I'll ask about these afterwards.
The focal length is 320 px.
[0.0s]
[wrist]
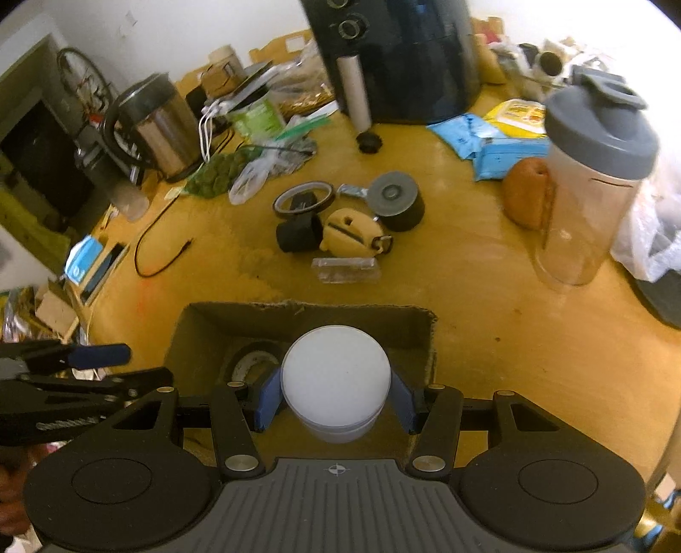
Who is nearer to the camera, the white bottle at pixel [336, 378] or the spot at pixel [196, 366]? The white bottle at pixel [336, 378]
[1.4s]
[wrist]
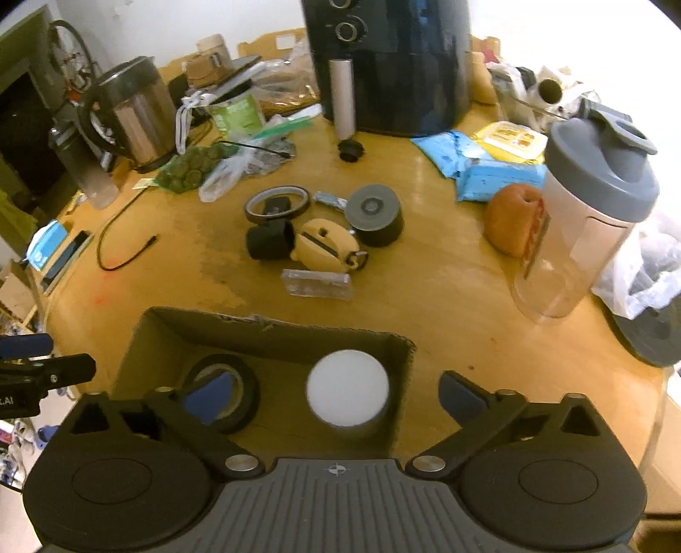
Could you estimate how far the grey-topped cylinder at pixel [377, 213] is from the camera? 12.3 in
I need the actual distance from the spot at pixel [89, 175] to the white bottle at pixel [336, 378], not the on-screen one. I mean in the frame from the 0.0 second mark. 28.4 in
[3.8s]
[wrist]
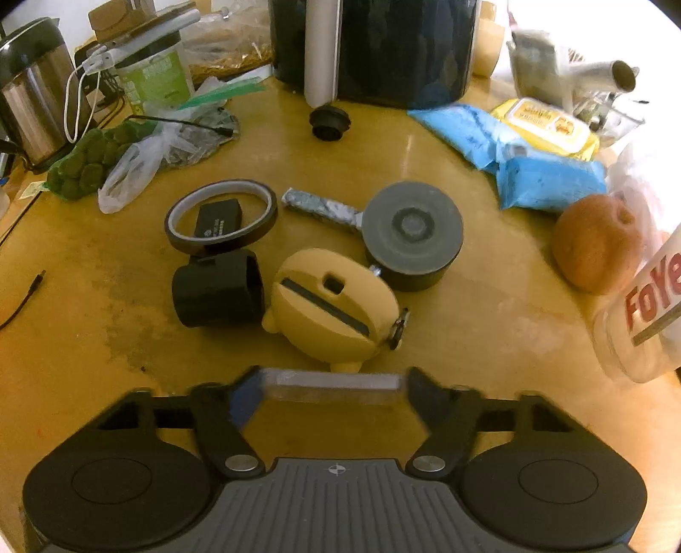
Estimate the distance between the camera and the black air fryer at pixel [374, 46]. 10.0 in
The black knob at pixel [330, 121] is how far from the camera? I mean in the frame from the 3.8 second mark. 10.2 in
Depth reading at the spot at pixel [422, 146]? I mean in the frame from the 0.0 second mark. 16.9 in
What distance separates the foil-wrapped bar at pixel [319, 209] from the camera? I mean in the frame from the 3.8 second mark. 8.8 in
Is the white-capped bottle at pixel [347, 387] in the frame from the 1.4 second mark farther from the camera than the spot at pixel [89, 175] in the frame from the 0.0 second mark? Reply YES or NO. NO
